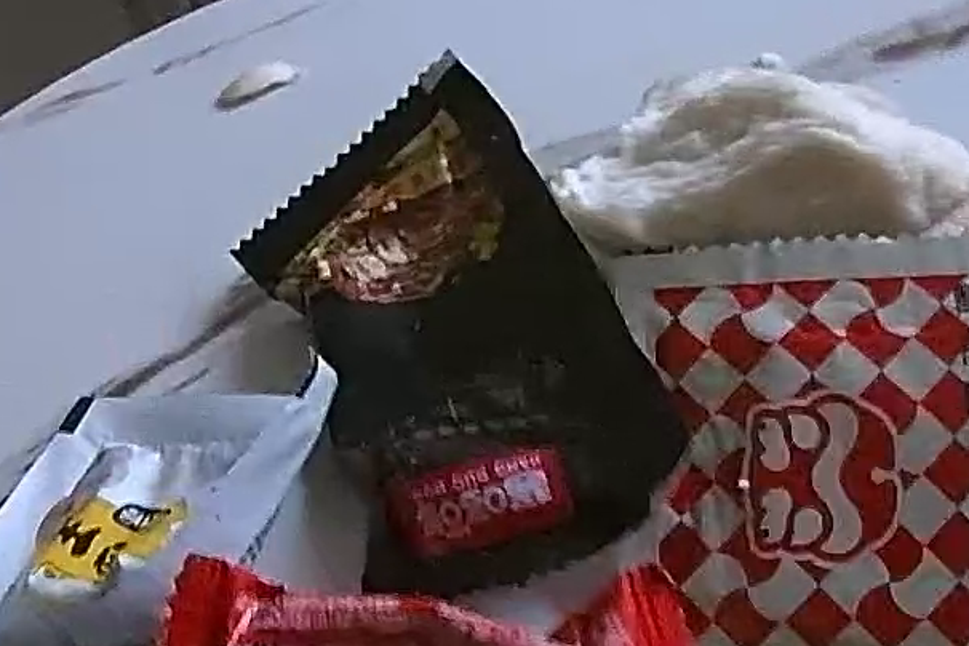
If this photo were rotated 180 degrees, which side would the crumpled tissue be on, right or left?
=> Left.
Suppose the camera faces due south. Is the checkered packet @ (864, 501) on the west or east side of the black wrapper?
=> West.
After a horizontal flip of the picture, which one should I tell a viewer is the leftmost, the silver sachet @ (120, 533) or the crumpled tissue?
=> The crumpled tissue.
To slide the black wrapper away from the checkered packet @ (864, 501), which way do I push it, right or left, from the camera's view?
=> Left.
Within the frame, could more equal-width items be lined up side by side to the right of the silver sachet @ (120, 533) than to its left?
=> Yes.
